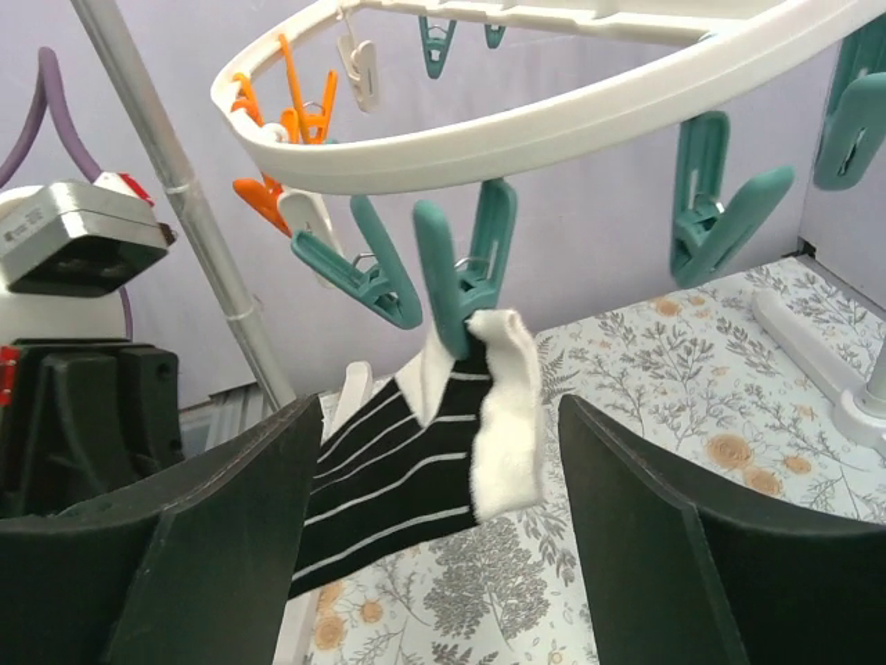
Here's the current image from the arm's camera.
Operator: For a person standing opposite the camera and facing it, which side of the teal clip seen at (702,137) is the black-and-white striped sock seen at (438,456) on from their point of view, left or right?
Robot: right
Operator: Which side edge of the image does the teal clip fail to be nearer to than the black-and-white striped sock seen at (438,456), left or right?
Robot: left
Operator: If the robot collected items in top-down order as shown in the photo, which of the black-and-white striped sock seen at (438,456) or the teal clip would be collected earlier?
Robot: the teal clip
